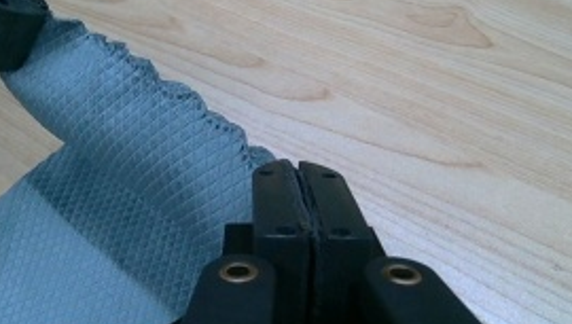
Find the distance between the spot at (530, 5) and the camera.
8.8 inches

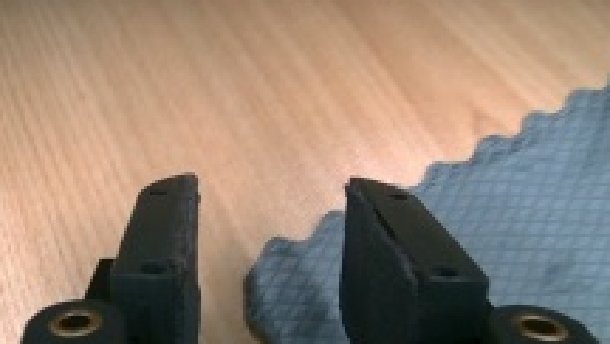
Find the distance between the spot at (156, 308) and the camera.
2.7 inches

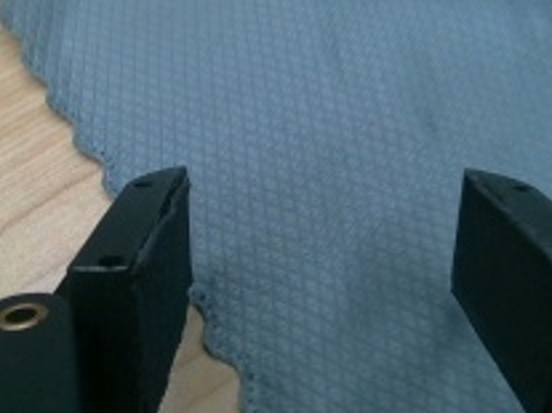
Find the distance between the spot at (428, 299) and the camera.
4.5 inches

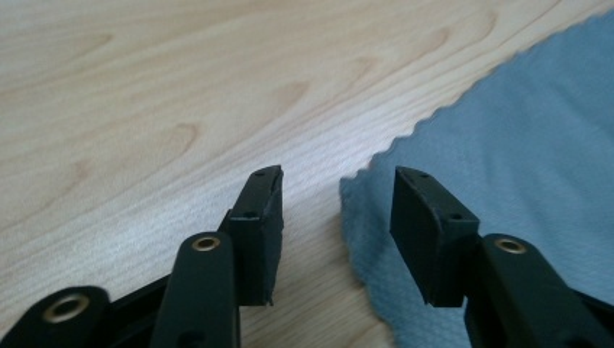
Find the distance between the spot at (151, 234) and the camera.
4.3 inches

